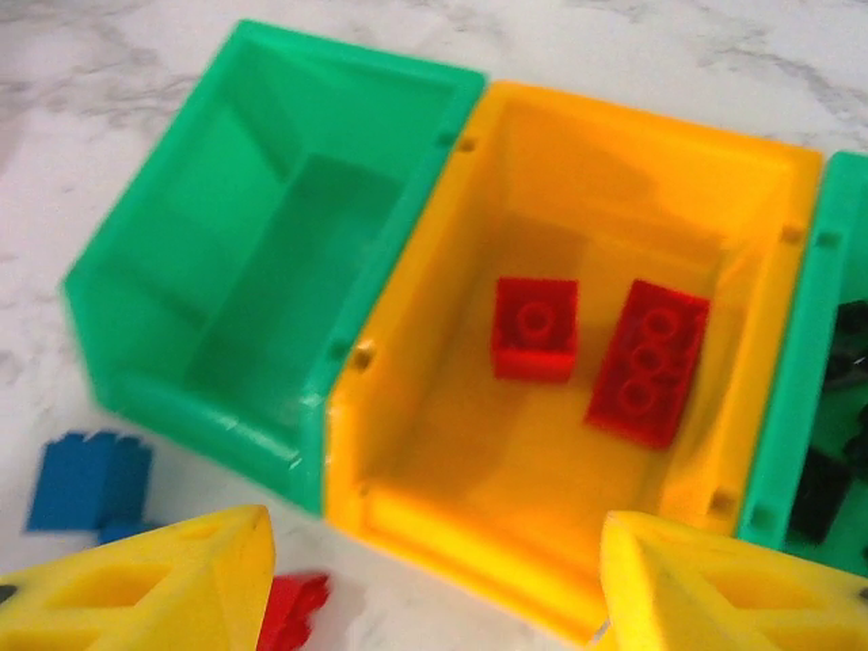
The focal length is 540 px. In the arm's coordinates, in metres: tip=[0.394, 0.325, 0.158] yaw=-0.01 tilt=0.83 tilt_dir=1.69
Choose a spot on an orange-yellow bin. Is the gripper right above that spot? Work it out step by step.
Orange-yellow bin: pixel (471, 474)
Going straight down, the gripper lands at: (477, 542)
Error right in the image ~ -0.005 m
Error up in the image ~ 0.028 m
Image right, in the arm's axes = (cos(yaw), sin(yaw)) = (cos(-0.01), sin(-0.01)) = (1.000, -0.010)
Image up, in the arm's axes = (-sin(yaw), cos(yaw)) = (0.010, 1.000)
Move = error right * image right + error up * image up = -0.005 * (1.000, -0.010) + 0.028 * (0.010, 1.000) = (-0.005, 0.028) m
Goal = tip + move = (0.394, 0.325) + (-0.005, 0.028) = (0.389, 0.353) m
Length of the move = sqrt((-0.005)**2 + 0.028**2) = 0.028 m
Lined up (within 0.02 m)? 0.028 >= 0.02, so no
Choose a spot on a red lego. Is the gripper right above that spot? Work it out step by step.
Red lego: pixel (648, 365)
Going straight down, the gripper lands at: (477, 542)
Error right in the image ~ 0.069 m
Error up in the image ~ 0.067 m
Image right, in the arm's axes = (cos(yaw), sin(yaw)) = (cos(-0.01), sin(-0.01)) = (1.000, -0.010)
Image up, in the arm's axes = (-sin(yaw), cos(yaw)) = (0.010, 1.000)
Move = error right * image right + error up * image up = 0.069 * (1.000, -0.010) + 0.067 * (0.010, 1.000) = (0.070, 0.066) m
Goal = tip + move = (0.394, 0.325) + (0.070, 0.066) = (0.464, 0.391) m
Length of the move = sqrt(0.070**2 + 0.066**2) = 0.096 m
Lined up (within 0.02 m)? 0.096 >= 0.02, so no
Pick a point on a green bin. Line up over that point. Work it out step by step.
Green bin: pixel (227, 284)
Going straight down, the gripper lands at: (477, 542)
Error right in the image ~ -0.129 m
Error up in the image ~ 0.124 m
Image right, in the arm's axes = (cos(yaw), sin(yaw)) = (cos(-0.01), sin(-0.01)) = (1.000, -0.010)
Image up, in the arm's axes = (-sin(yaw), cos(yaw)) = (0.010, 1.000)
Move = error right * image right + error up * image up = -0.129 * (1.000, -0.010) + 0.124 * (0.010, 1.000) = (-0.128, 0.125) m
Goal = tip + move = (0.394, 0.325) + (-0.128, 0.125) = (0.266, 0.450) m
Length of the move = sqrt((-0.128)**2 + 0.125**2) = 0.179 m
Already lined up (within 0.02 m)? 0.179 >= 0.02, so no
